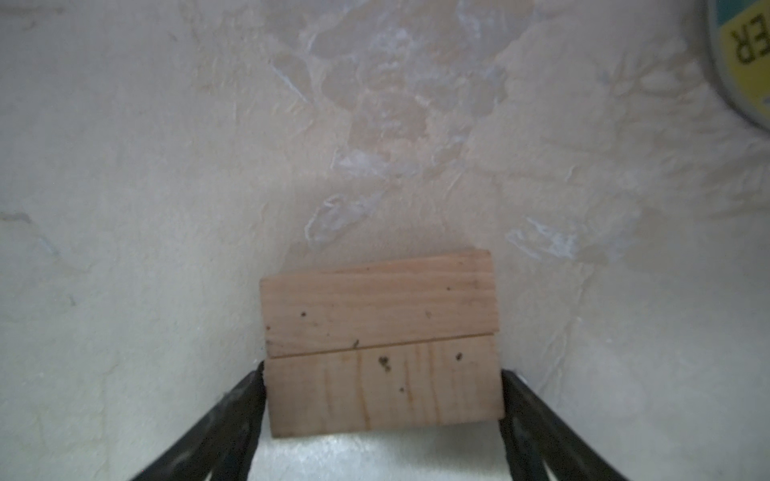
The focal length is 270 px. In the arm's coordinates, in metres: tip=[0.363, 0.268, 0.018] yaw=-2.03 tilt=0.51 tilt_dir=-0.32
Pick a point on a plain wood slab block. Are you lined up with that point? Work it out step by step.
Plain wood slab block: pixel (423, 383)
Where the gripper would land: (377, 392)
Error right in the picture: about 0.015 m
Error up in the picture: about 0.006 m
Picture right, in the arm's axes = (cos(yaw), sin(yaw)) = (cos(-2.03), sin(-2.03)) = (-0.443, -0.896)
Picture up, in the arm's axes = (-sin(yaw), cos(yaw)) = (0.896, -0.443)
Move = error right * picture right + error up * picture up = 0.015 * (-0.443, -0.896) + 0.006 * (0.896, -0.443) = (-0.001, -0.016) m
Target = tip + move = (0.363, 0.268) + (-0.001, -0.016) = (0.362, 0.252) m
Distance to move = sqrt((-0.001)^2 + (-0.016)^2) = 0.016 m
Lined up (within 0.02 m)? 0.016 < 0.02, so yes
